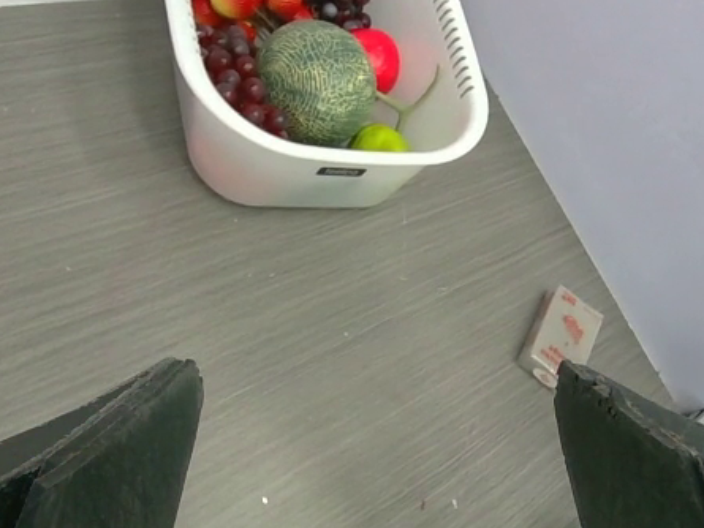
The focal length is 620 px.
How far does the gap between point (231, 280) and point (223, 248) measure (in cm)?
3.2

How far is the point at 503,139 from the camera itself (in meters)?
0.814

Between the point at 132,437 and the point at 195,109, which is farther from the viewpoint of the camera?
the point at 195,109

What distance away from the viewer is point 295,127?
1.947 feet

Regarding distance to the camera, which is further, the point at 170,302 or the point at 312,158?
the point at 170,302

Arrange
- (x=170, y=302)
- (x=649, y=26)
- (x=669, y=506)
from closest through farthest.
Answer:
1. (x=669, y=506)
2. (x=170, y=302)
3. (x=649, y=26)

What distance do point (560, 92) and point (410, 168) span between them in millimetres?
350

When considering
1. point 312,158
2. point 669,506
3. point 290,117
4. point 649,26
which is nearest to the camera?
point 669,506

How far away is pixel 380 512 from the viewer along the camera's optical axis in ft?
1.799

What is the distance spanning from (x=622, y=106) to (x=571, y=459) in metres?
0.720

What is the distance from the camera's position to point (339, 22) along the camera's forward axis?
0.706 m

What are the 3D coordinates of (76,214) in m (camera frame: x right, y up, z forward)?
(-0.236, 0.042, 0.551)

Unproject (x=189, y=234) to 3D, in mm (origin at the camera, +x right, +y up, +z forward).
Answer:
(-149, 26, 584)

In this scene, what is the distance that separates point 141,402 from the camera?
0.114 metres

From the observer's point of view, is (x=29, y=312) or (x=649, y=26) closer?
(x=29, y=312)

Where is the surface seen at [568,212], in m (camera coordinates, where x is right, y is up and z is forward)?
(0.302, 0.072, 0.851)

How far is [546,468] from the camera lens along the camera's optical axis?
637 mm

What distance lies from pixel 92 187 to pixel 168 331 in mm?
147

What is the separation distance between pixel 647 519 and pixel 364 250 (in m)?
0.566

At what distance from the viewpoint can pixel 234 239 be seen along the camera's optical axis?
0.601 meters

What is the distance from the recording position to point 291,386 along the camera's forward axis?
56.4 cm

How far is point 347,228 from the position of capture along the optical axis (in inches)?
25.89

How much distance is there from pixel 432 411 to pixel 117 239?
335 mm
